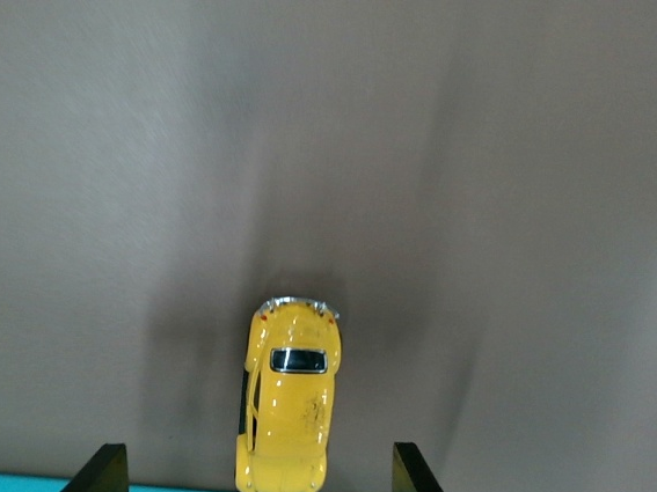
**Question:** I'm the arm. In my wrist camera, how far is the yellow beetle car at [292, 359] above or below where I'm pointing? Reply in plain English.
**Answer:** You need 2.6 centimetres up.

**Question:** how far left-right is the yellow beetle car at [292, 359] relative to the hand
Reply in plain English.
**Answer:** About 1.1 centimetres right, I think.

**Question:** Report the depth value at the yellow beetle car at [292, 359]. Reply in plain English.
**Answer:** Approximately 19.8 centimetres.

